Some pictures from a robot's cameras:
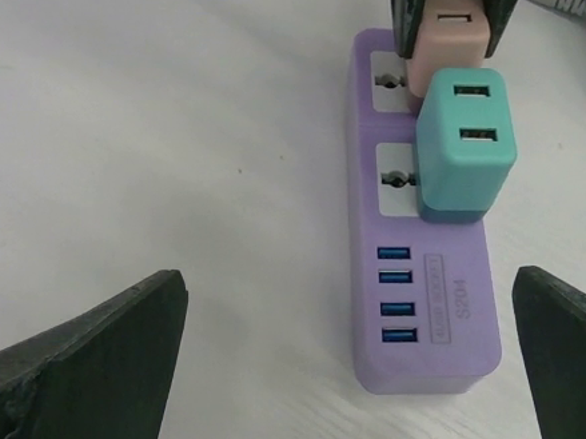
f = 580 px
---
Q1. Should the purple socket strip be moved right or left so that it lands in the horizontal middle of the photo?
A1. left

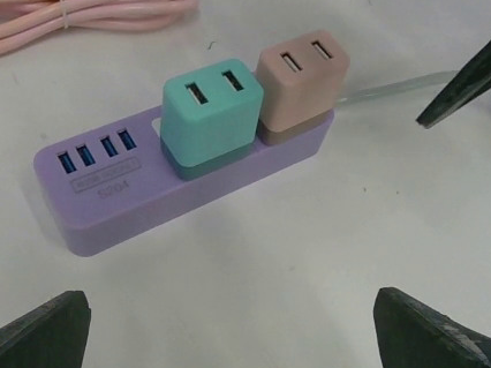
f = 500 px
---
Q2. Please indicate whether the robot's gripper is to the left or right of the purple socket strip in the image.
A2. right

